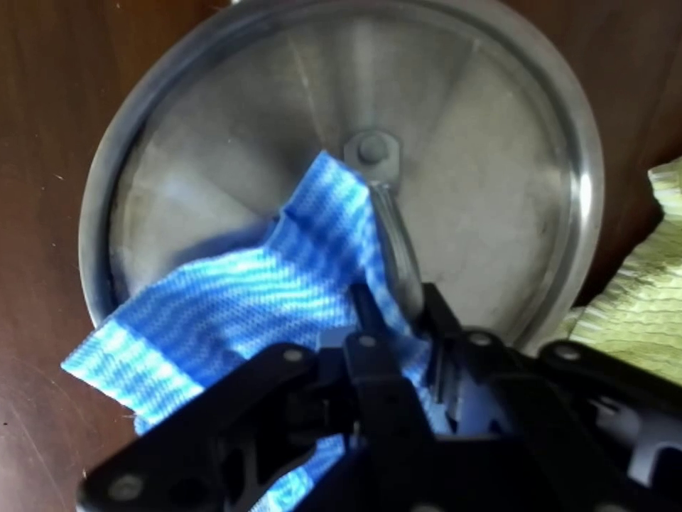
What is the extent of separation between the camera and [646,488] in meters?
0.078

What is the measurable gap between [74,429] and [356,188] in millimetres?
241

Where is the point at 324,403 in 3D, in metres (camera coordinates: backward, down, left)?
(-0.121, 0.034, 0.004)

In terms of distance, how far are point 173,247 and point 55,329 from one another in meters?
0.109

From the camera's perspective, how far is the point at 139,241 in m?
0.209

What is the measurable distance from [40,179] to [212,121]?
0.100 metres

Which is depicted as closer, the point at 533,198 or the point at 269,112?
the point at 269,112

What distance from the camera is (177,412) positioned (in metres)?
0.098

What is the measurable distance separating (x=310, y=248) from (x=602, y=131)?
0.668 ft

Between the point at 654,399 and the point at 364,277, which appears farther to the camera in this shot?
the point at 364,277

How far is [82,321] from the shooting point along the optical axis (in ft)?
0.885

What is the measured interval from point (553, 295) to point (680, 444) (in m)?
0.142

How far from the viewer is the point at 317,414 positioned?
0.121 m

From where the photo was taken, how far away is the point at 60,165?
0.235 meters

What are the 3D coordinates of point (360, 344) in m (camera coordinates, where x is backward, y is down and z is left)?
(-0.126, 0.021, -0.005)

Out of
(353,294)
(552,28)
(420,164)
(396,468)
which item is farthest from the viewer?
(552,28)

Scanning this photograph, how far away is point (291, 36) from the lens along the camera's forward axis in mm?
192

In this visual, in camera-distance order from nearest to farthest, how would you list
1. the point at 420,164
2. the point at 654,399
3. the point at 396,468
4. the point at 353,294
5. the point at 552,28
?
the point at 396,468 → the point at 654,399 → the point at 353,294 → the point at 420,164 → the point at 552,28

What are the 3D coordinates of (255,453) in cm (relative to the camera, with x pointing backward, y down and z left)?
(-10.3, 4.0, 1.7)

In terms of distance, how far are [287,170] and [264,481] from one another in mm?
132

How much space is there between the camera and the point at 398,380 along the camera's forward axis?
0.104m

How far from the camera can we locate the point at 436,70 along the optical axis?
20.6 cm

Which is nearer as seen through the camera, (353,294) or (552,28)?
(353,294)
